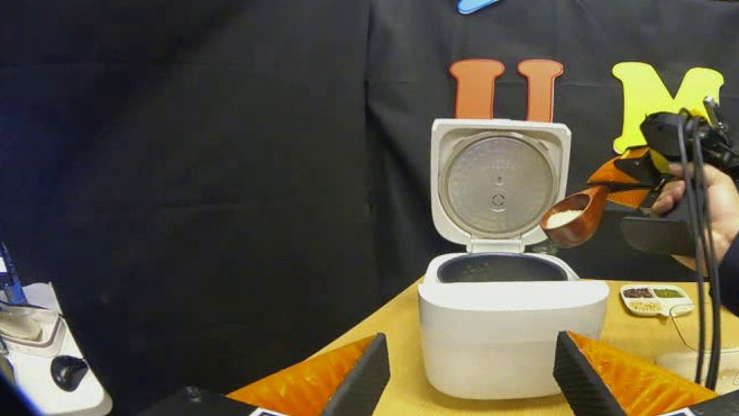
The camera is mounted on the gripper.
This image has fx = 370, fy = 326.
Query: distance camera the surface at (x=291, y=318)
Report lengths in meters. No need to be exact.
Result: 0.91 meters
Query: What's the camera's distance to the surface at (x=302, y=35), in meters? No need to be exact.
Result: 0.83 meters
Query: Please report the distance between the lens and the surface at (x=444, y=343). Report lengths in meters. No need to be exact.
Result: 0.37 meters
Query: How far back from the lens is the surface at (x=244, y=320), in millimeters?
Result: 822 millimeters
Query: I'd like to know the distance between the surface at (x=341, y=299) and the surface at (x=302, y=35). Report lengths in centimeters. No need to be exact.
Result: 81 centimeters
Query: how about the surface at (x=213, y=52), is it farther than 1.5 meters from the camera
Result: No
